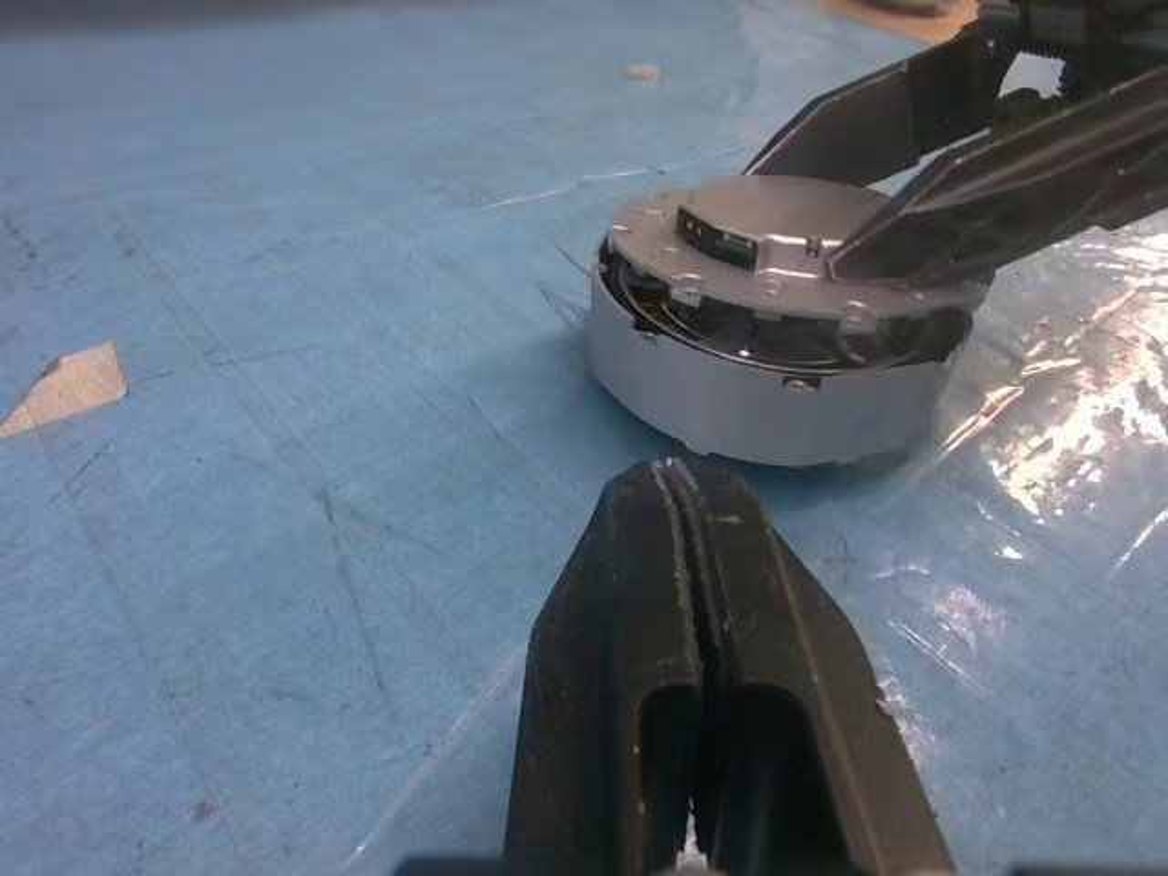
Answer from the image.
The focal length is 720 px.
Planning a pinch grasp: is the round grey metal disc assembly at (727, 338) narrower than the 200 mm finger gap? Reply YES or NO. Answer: YES
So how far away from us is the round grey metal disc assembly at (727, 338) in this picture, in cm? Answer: 15
